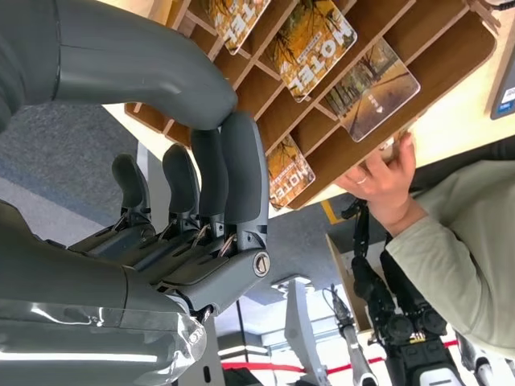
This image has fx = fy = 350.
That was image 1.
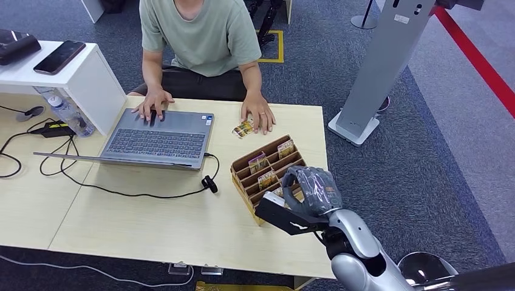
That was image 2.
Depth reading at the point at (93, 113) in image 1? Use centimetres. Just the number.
136
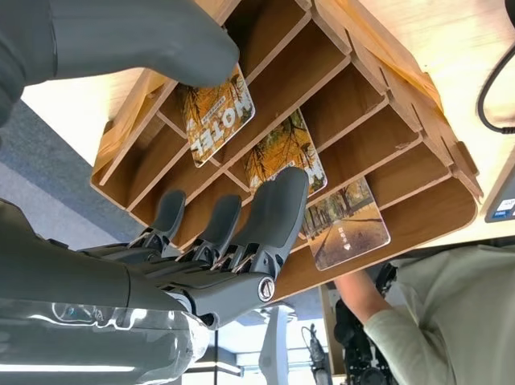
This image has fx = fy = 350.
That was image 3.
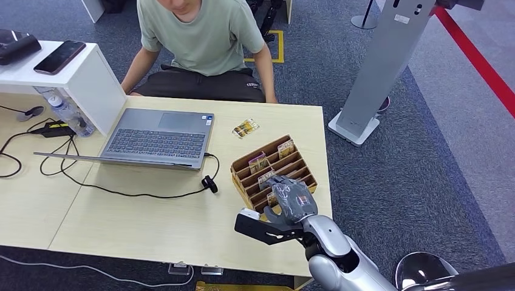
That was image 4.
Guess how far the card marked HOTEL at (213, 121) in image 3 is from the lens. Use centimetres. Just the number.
18
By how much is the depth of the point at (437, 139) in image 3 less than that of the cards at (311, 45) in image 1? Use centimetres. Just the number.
4
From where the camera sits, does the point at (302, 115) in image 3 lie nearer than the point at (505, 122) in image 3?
Yes.
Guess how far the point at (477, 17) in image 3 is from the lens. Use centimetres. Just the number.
24
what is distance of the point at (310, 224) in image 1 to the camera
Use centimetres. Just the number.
232
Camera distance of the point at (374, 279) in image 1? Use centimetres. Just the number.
188
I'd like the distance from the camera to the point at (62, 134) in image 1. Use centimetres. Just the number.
141
